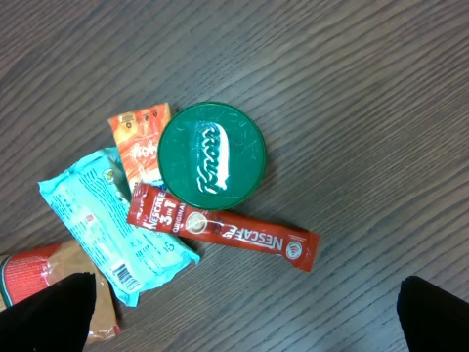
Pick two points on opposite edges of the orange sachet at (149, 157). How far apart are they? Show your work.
Physical size ≈ 6.1 cm
Edges: (138, 110), (156, 185)
Apparent size = √((156 - 138)² + (185 - 110)²) = 77 px
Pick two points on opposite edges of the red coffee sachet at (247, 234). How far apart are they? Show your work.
Physical size ≈ 15.4 cm
Edges: (132, 202), (315, 253)
Apparent size = √((315 - 132)² + (253 - 202)²) = 190 px
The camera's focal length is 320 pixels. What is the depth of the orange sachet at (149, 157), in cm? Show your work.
Depth = focal length · physical size / apparent size = 320 · 6.1 / 77 = 25.4 cm
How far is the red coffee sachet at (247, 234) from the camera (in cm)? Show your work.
Depth = focal length · physical size / apparent size = 320 · 15.4 / 190 = 25.9 cm
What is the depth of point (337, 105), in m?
0.266
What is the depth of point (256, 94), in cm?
26.9
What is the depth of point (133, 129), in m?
0.250
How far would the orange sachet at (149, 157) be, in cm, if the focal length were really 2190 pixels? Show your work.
Depth = focal length · physical size / apparent size = 2190 · 6.1 / 77 = 173.5 cm
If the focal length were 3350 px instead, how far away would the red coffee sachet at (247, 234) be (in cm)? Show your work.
Depth = focal length · physical size / apparent size = 3350 · 15.4 / 190 = 271.5 cm
